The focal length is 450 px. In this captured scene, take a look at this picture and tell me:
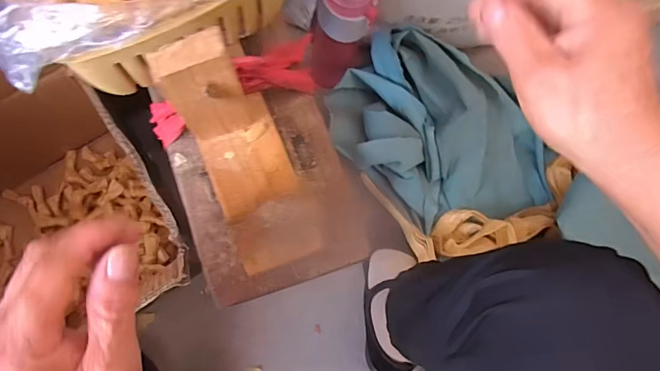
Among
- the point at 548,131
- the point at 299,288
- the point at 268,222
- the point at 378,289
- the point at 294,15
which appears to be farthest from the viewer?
the point at 294,15

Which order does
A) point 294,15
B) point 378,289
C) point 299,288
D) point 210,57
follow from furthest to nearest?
point 294,15 > point 299,288 > point 378,289 > point 210,57

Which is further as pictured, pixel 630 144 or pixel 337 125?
pixel 337 125

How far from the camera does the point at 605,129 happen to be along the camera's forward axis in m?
0.25

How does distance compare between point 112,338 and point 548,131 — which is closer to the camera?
point 112,338

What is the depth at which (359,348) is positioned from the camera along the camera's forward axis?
0.66m

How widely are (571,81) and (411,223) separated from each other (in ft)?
1.38

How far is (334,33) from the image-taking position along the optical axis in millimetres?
598

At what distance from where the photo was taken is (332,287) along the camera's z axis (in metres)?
0.68

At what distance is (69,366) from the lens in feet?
0.60

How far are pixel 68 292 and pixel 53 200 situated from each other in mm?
554

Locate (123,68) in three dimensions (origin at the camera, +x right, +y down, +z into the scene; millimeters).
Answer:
(-138, -78, 289)

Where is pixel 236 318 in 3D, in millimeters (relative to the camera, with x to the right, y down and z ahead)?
(-145, 203, 673)

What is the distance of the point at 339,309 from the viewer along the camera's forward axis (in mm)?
674

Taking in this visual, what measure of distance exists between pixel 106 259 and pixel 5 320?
4.8cm

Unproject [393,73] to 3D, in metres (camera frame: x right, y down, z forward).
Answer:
(0.089, -0.162, 0.675)

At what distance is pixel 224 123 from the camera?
31.8 cm

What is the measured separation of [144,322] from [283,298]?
212 millimetres

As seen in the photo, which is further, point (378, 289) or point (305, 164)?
point (378, 289)

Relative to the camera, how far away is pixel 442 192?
716 mm

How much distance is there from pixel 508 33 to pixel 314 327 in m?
0.51

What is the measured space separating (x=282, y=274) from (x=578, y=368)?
187mm

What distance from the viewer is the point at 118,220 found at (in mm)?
208
